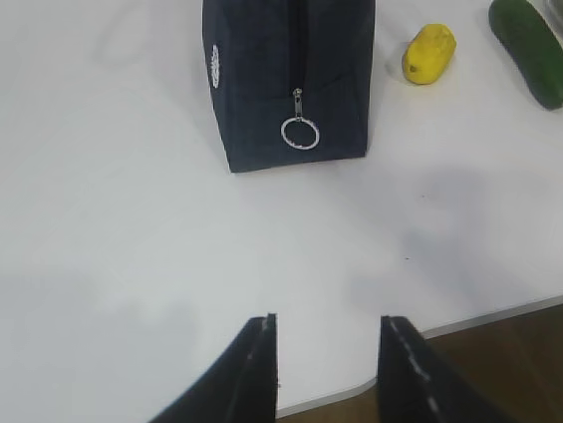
### To grasp the yellow lemon located at (x=429, y=53), what opening width is needed? Give it in millimetres. Roughly is fine.
43mm.

### Please, the length of the yellow lemon located at (x=429, y=53)? Give it in millimetres. Roughly is fine.
64mm.

### Tell me: the navy lunch bag located at (x=289, y=59) or the dark green cucumber located at (x=534, y=51), which is nearer the camera?
The navy lunch bag.

